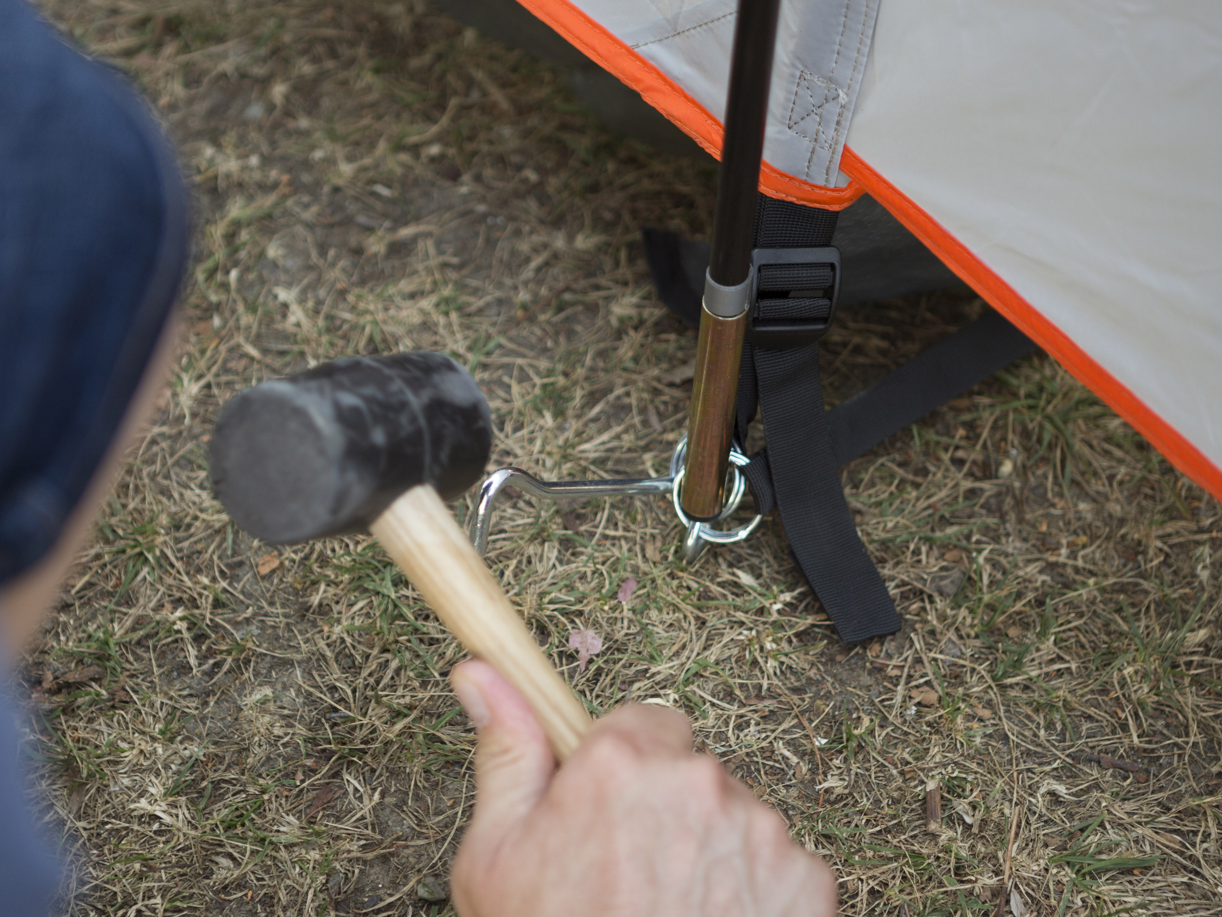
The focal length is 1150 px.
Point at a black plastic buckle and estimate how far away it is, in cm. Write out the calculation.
Position in the image: (792, 326)
Opposite edges: (774, 349), (812, 248)
Span in the image = √((812 - 774)² + (349 - 248)²) = 108 px
Actual span ≈ 5.2 cm
Depth = focal length · actual span / span in the image = 1150 · 5.2 / 108 = 55.4 cm
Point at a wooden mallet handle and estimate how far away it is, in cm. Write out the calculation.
Position in the image: (478, 608)
Opposite edges: (396, 500), (579, 741)
Span in the image = √((579 - 396)² + (741 - 500)²) = 303 px
Actual span ≈ 10.4 cm
Depth = focal length · actual span / span in the image = 1150 · 10.4 / 303 = 39.5 cm
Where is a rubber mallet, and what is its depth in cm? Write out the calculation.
Position in the image: (388, 492)
Opposite edges: (277, 381), (587, 727)
Span in the image = √((587 - 277)² + (727 - 381)²) = 465 px
Actual span ≈ 15.6 cm
Depth = focal length · actual span / span in the image = 1150 · 15.6 / 465 = 38.6 cm
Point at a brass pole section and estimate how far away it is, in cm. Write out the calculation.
Position in the image: (712, 412)
Opposite edges: (699, 520), (724, 318)
Span in the image = √((724 - 699)² + (520 - 318)²) = 204 px
Actual span ≈ 9.5 cm
Depth = focal length · actual span / span in the image = 1150 · 9.5 / 204 = 53.6 cm
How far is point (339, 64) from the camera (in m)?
0.848
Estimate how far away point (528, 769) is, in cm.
36.1
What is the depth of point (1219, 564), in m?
0.628
